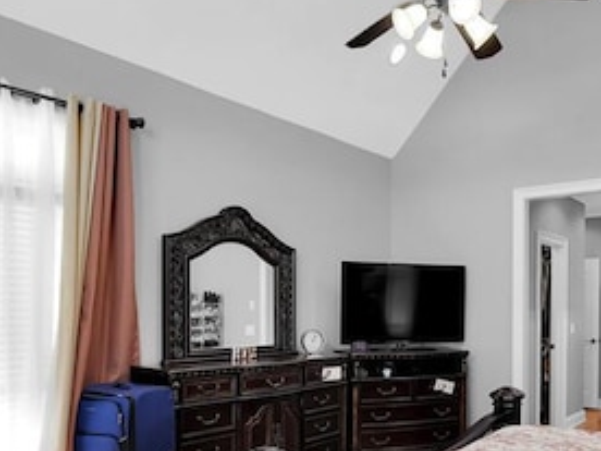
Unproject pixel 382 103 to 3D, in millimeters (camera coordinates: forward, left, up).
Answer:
(5133, -679, 962)

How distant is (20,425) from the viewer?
3.27m

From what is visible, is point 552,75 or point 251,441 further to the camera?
point 552,75

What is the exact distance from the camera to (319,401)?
434cm

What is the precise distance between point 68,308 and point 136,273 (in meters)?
0.53

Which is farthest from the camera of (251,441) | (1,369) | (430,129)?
(430,129)

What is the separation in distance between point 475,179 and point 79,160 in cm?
301

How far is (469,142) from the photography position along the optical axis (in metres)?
5.16

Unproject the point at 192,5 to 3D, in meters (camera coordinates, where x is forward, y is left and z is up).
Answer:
(3.80, 0.58, 1.22)

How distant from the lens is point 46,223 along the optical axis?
3.45 meters

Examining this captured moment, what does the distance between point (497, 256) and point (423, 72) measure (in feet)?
5.18

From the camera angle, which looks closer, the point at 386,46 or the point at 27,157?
the point at 27,157

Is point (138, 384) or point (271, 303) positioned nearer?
point (138, 384)

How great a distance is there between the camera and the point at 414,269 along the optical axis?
497cm

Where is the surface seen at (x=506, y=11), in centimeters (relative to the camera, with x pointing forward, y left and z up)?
(499, -164, 167)

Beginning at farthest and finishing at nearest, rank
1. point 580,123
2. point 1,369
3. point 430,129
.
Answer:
point 430,129, point 580,123, point 1,369

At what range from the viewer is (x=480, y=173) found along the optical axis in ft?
16.6

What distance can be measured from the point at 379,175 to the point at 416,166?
33 cm

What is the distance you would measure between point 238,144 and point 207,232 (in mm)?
676

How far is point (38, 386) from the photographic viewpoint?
3336 mm

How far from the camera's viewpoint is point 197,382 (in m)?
3.60

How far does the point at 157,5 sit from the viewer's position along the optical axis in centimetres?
370

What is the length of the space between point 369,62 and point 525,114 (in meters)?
1.29
